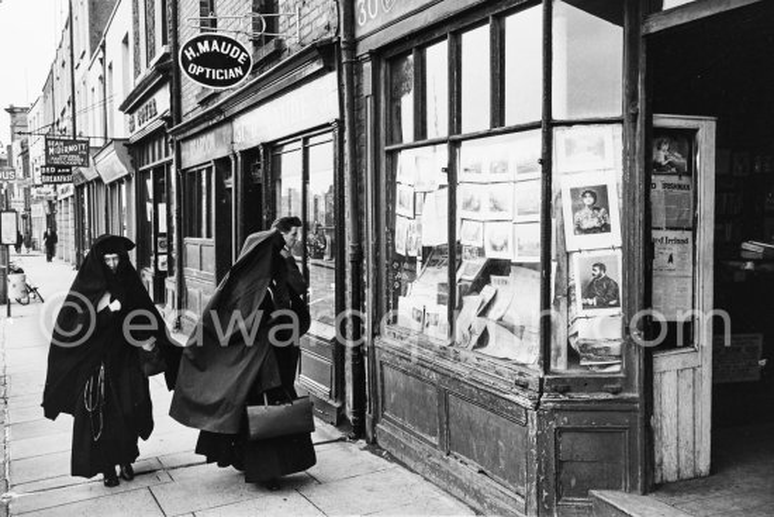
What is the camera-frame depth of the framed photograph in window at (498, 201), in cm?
490.2
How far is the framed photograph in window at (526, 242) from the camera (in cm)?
466.0
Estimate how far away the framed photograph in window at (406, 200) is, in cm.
610.2
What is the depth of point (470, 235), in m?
5.195
